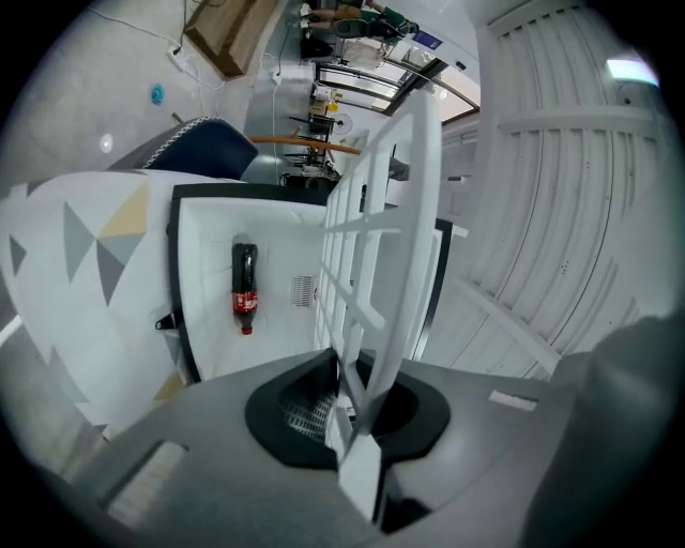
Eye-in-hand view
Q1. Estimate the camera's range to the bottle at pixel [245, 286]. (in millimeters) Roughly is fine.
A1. 350 mm

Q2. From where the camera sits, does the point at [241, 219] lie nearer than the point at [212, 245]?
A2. no

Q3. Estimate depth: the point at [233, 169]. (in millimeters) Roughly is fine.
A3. 437 mm

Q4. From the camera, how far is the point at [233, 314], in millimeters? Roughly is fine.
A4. 363 mm

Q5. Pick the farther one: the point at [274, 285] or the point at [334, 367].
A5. the point at [274, 285]

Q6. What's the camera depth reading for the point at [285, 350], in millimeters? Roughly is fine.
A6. 452 mm

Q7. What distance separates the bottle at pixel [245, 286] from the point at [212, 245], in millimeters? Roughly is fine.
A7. 122 mm

